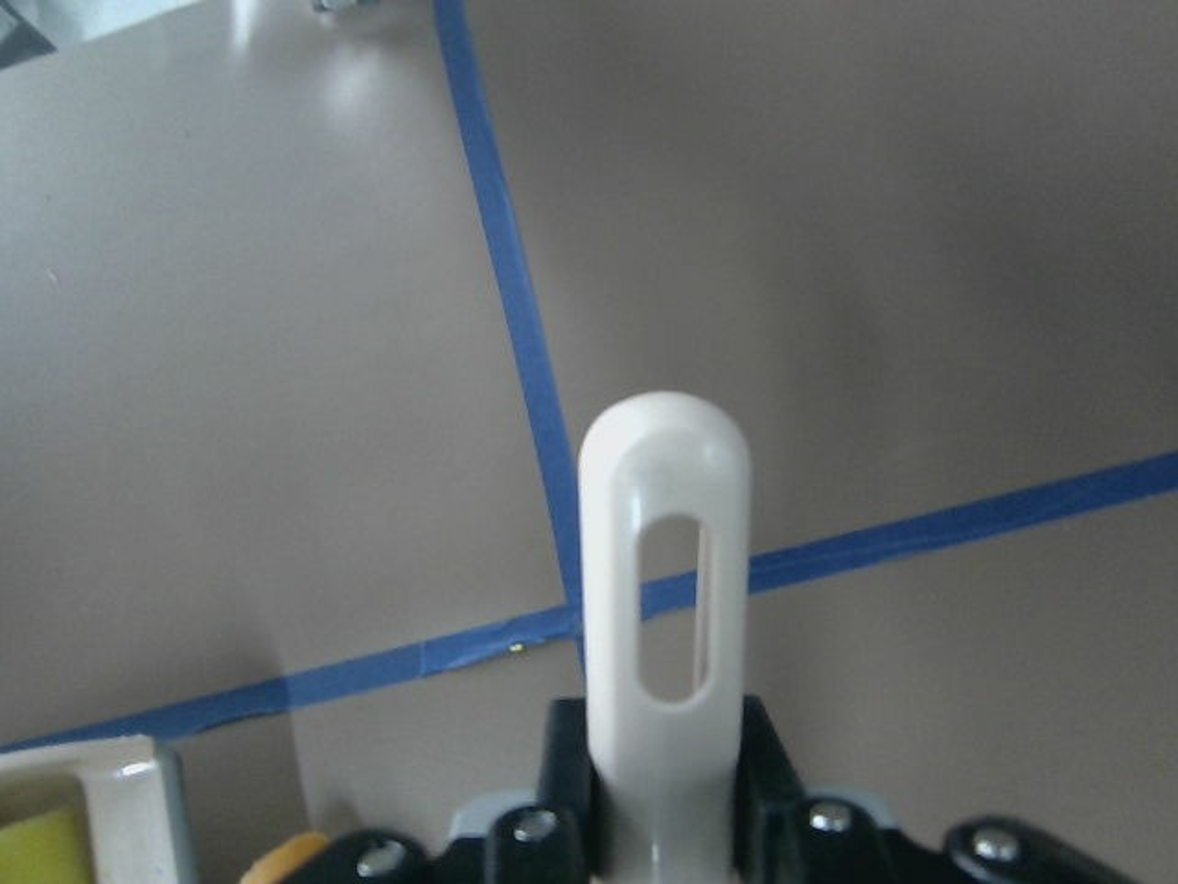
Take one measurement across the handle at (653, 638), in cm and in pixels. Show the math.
Physical span ~ 2.5 cm
Edges: (586, 638), (742, 638)
Apparent span = 742 - 586 = 156 px
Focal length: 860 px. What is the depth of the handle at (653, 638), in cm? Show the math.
Distance = focal length * physical span / apparent span = 860 * 2.5 / 156 = 13.8 cm
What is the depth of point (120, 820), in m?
0.245
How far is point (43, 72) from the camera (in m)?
0.309
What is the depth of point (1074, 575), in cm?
22.6
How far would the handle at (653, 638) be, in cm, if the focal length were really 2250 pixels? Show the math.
Distance = focal length * physical span / apparent span = 2250 * 2.5 / 156 = 36.1 cm
